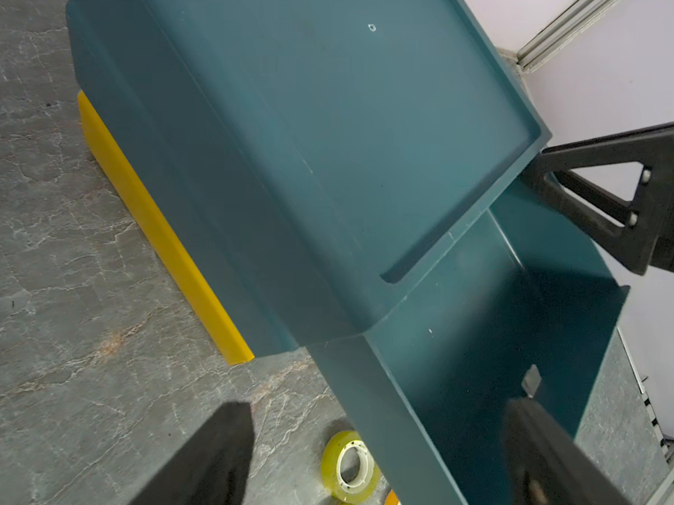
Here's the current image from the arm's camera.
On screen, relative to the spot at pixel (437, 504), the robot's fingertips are higher.
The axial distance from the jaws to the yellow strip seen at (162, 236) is 16.0 centimeters.
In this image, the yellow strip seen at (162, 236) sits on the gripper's left.
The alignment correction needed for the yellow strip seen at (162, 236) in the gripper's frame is 14.4 centimeters to the left and 4.6 centimeters down.
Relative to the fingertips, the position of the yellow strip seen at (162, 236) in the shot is higher.
